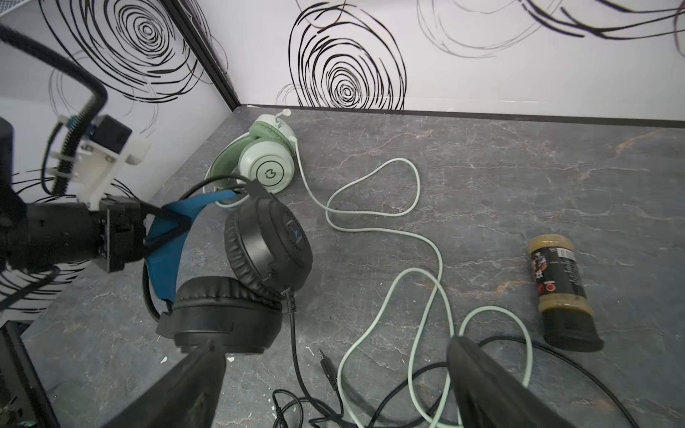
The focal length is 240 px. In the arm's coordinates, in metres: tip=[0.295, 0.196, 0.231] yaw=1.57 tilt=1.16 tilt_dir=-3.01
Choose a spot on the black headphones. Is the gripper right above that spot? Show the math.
Black headphones: at (224, 309)
Where the gripper would land: (390, 392)
Error right in the image ≈ -0.111 m
Error up in the image ≈ 0.045 m
Image right, in the arm's axes = (cos(yaw), sin(yaw)) = (cos(1.57), sin(1.57)) = (0.001, 1.000)
Image up, in the arm's axes = (-sin(yaw), cos(yaw)) = (-1.000, 0.001)
Move = error right × image right + error up × image up = -0.111 × (0.001, 1.000) + 0.045 × (-1.000, 0.001) = (-0.045, -0.111) m
Goal = tip + move = (0.295, 0.196) + (-0.045, -0.111) = (0.250, 0.085) m
Distance to move = √((-0.045)² + (-0.111)²) = 0.120 m
Lined up (within 0.02 m)? 0.120 ≥ 0.02, so no
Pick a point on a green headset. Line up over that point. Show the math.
Green headset: at (258, 155)
Where the gripper would land: (390, 392)
Error right in the image ≈ -0.171 m
Error up in the image ≈ 0.316 m
Image right, in the arm's axes = (cos(yaw), sin(yaw)) = (cos(1.57), sin(1.57)) = (0.001, 1.000)
Image up, in the arm's axes = (-sin(yaw), cos(yaw)) = (-1.000, 0.001)
Move = error right × image right + error up × image up = -0.171 × (0.001, 1.000) + 0.316 × (-1.000, 0.001) = (-0.316, -0.171) m
Goal = tip + move = (0.295, 0.196) + (-0.316, -0.171) = (-0.021, 0.025) m
Distance to move = √((-0.316)² + (-0.171)²) = 0.359 m
Lined up before moving (within 0.02 m)? 0.359 ≥ 0.02, so no
